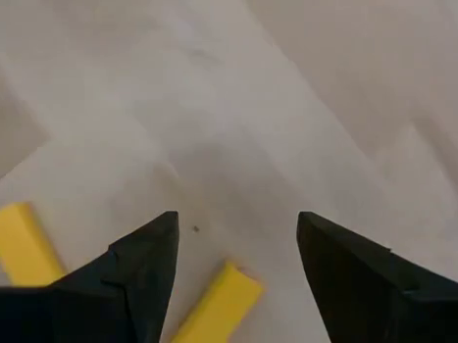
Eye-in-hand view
Q: The yellow block at 21,246, relative to the gripper: left side or right side? Answer in a sentence.
A: To line up with the yellow block at 21,246, the gripper must shift left.
Q: Tool frame: the yellow block at 21,246's up/down offset from the tool axis? Answer in a sentence.
A: In the gripper's frame, the yellow block at 21,246 sits relative to its pointing line, up or down, at 4.7 centimeters down.
